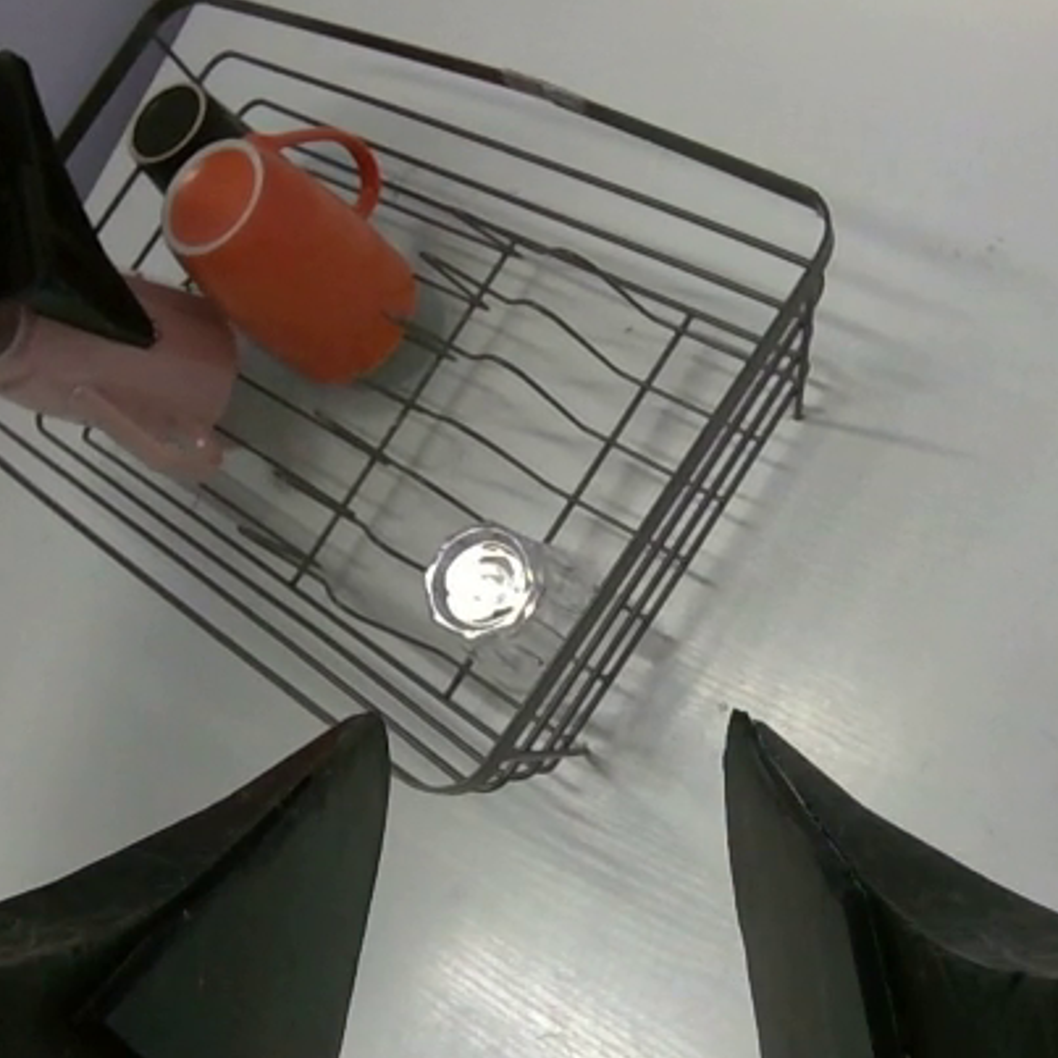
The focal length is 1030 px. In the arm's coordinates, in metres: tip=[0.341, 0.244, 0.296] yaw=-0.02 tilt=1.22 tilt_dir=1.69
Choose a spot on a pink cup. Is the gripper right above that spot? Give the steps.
Pink cup: pixel (156, 397)
Going straight down, the gripper lands at: (852, 878)
Gap right in the image: about -0.305 m
Gap up in the image: about 0.229 m
Image right, in the arm's axes = (cos(yaw), sin(yaw)) = (cos(-0.02), sin(-0.02)) = (1.000, -0.020)
Image up, in the arm's axes = (-sin(yaw), cos(yaw)) = (0.020, 1.000)
Move = gap right * image right + gap up * image up = -0.305 * (1.000, -0.020) + 0.229 * (0.020, 1.000) = (-0.300, 0.235) m
Goal = tip + move = (0.341, 0.244) + (-0.300, 0.235) = (0.041, 0.479) m
Length of the move = sqrt((-0.300)^2 + 0.235^2) = 0.381 m
Lined up (within 0.02 m)? 0.381 >= 0.02, so no
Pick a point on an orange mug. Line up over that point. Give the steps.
Orange mug: pixel (290, 258)
Going straight down, the gripper lands at: (852, 878)
Gap right in the image: about -0.208 m
Gap up in the image: about 0.264 m
Image right, in the arm's axes = (cos(yaw), sin(yaw)) = (cos(-0.02), sin(-0.02)) = (1.000, -0.020)
Image up, in the arm's axes = (-sin(yaw), cos(yaw)) = (0.020, 1.000)
Move = gap right * image right + gap up * image up = -0.208 * (1.000, -0.020) + 0.264 * (0.020, 1.000) = (-0.203, 0.268) m
Goal = tip + move = (0.341, 0.244) + (-0.203, 0.268) = (0.138, 0.512) m
Length of the move = sqrt((-0.203)^2 + 0.268^2) = 0.336 m
Lined up already (within 0.02 m)? 0.336 >= 0.02, so no
